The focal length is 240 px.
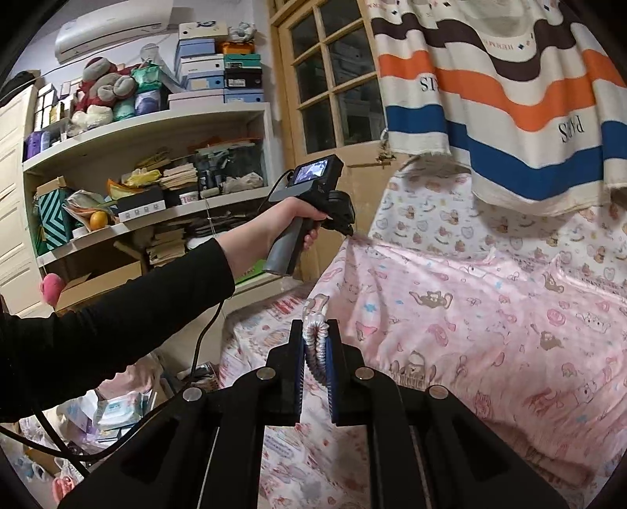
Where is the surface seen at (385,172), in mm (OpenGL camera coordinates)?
(268, 344, -826)

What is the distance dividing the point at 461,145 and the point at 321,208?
16.30 inches

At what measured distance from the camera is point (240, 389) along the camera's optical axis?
0.225 ft

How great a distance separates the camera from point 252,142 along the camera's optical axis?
3.655 feet

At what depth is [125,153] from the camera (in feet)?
2.774

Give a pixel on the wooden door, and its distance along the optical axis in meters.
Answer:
(325, 78), 0.871 meters

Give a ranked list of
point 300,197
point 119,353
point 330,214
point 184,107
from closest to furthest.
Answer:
point 119,353, point 300,197, point 330,214, point 184,107

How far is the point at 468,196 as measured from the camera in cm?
44.8

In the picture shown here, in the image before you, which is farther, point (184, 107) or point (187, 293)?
point (184, 107)

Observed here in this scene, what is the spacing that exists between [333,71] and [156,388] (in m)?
1.475

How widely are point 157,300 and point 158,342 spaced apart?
0.175ft

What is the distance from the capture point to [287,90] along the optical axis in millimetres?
1076

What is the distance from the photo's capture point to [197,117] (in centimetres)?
85.8

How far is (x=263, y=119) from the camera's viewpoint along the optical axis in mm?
1039

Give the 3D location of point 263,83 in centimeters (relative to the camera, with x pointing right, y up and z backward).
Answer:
(-27.7, 98.5, -101.7)

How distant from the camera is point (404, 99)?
414mm

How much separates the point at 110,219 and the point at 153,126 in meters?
0.446

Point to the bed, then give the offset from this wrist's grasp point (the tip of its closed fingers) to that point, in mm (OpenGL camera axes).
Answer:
[431,211], offset (294, 169, -417)

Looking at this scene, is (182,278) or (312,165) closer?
(182,278)
